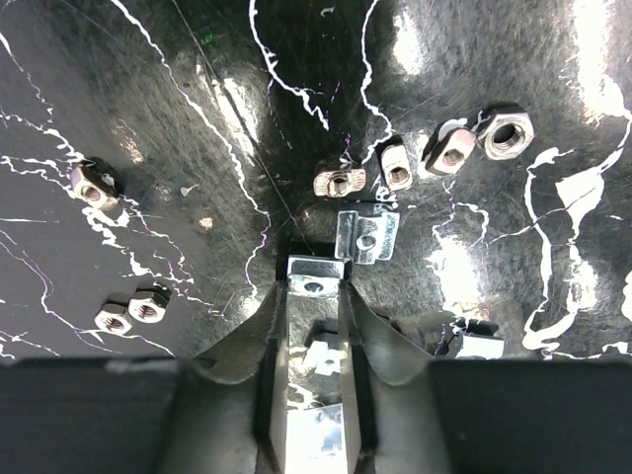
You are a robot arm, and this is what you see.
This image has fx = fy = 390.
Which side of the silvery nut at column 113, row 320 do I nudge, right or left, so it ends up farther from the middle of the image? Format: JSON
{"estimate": "right"}
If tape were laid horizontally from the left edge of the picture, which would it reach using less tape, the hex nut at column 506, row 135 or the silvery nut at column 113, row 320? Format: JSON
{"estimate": "the silvery nut"}
